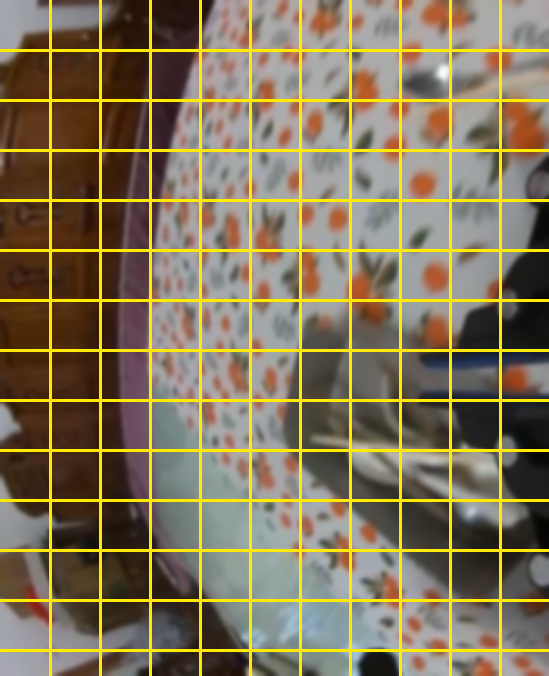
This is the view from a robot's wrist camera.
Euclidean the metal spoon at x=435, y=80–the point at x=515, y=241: 5.4in
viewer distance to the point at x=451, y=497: 8.5in
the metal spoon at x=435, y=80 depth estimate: 8.4in
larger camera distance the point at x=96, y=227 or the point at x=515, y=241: the point at x=96, y=227
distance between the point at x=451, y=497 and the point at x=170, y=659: 57.2in
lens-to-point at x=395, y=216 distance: 10.3in
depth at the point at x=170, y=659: 40.1in
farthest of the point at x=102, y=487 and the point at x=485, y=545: the point at x=102, y=487
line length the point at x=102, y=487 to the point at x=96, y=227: 48.2in
